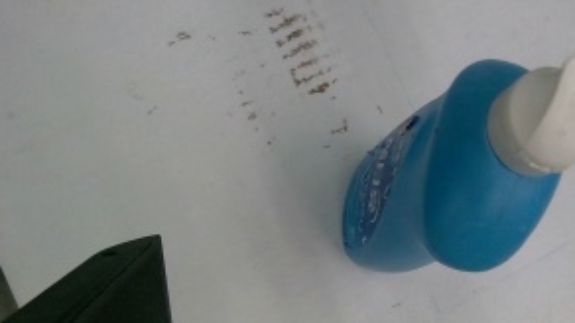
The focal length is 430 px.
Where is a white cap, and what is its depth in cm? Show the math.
Location: (544, 111)
Edge pixels: (547, 67), (547, 172)
Size in the image = 172 - 67 = 105 px
Actual size ≈ 3.2 cm
Depth = focal length · actual size / size in the image = 430 · 3.2 / 105 = 13.1 cm
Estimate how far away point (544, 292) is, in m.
0.34
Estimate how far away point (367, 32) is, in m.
0.33
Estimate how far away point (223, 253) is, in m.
0.29
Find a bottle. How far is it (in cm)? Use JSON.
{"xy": [455, 184], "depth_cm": 15.4}
